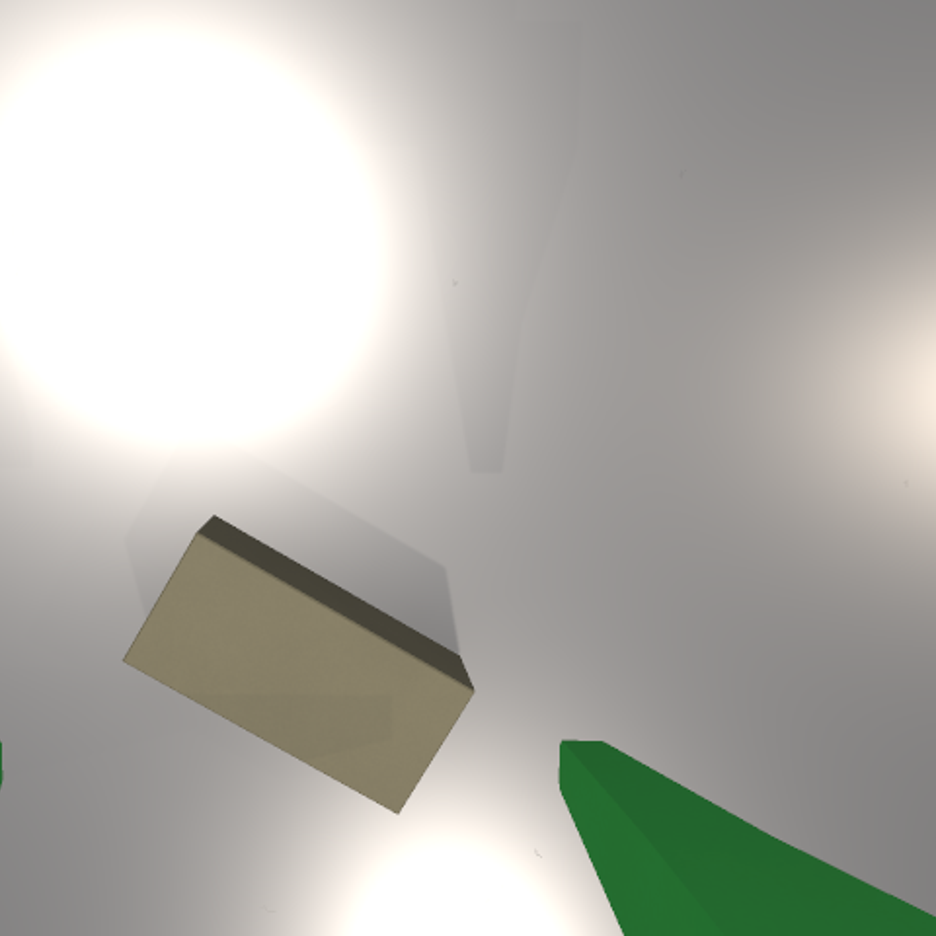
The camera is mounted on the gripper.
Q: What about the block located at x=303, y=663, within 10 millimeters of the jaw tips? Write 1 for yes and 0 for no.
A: 0
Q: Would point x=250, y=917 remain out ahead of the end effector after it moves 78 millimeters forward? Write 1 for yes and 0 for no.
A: 0
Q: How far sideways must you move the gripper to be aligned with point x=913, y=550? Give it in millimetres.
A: 142 millimeters right
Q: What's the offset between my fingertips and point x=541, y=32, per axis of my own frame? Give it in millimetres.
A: 53 millimeters right, 140 millimeters up, 48 millimeters forward
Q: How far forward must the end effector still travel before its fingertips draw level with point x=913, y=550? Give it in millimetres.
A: 49 millimeters
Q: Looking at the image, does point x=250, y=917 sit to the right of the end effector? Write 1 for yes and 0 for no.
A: 0
